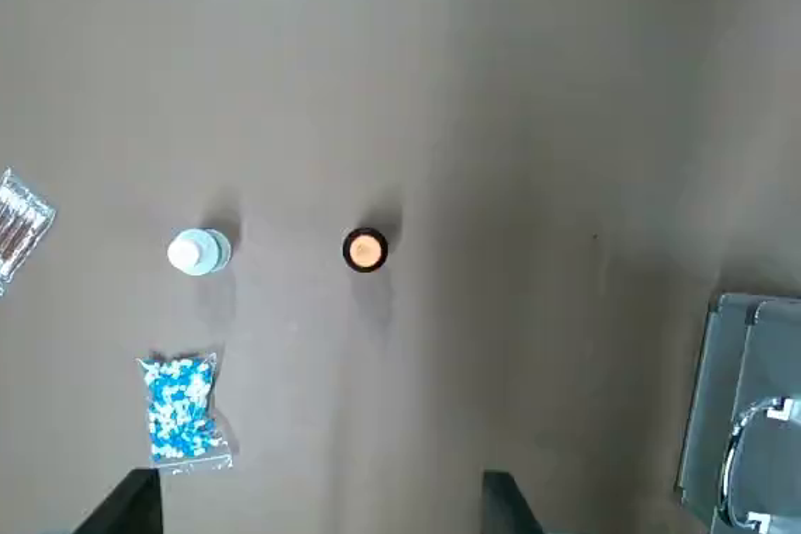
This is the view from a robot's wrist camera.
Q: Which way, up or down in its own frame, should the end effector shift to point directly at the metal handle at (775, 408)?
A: In the tool frame, pointing straight at the metal handle at (775, 408) requires the gripper to move down.
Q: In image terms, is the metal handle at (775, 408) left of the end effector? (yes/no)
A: no
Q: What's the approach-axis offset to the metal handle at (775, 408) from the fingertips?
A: For the fingertips to be even with the metal handle at (775, 408), the arm must advance 26.8 cm.
